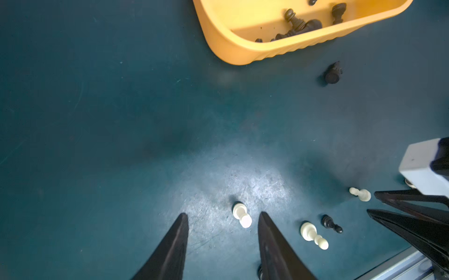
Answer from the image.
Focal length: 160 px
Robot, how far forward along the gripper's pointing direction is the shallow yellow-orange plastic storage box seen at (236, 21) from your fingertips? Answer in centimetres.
That'd be 16.3 cm.

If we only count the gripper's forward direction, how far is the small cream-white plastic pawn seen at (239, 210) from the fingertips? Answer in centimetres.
6.5 cm from the fingertips.

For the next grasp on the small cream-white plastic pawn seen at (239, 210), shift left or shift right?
Right, I think.

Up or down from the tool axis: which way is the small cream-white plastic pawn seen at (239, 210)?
It's down in the gripper's frame.

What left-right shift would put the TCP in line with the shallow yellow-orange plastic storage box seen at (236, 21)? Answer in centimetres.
Looks like 1.6 cm to the right.

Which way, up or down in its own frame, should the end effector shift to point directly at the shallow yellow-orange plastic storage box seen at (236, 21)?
It's up.

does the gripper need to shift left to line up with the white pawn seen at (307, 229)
No.

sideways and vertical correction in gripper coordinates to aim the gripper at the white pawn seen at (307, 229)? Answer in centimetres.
You'd move 11.2 cm to the right and 10.8 cm down.

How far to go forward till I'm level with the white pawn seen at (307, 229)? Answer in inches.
Looks like 2.7 in.

